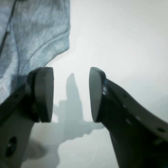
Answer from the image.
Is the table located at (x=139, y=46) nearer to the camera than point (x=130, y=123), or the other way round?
point (x=130, y=123)
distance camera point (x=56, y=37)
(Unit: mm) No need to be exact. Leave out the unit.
151
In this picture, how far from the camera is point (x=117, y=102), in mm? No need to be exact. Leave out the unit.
76
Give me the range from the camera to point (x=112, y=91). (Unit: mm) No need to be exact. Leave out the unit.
83
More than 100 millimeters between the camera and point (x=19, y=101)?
No
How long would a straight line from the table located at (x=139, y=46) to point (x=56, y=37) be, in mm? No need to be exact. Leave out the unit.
115
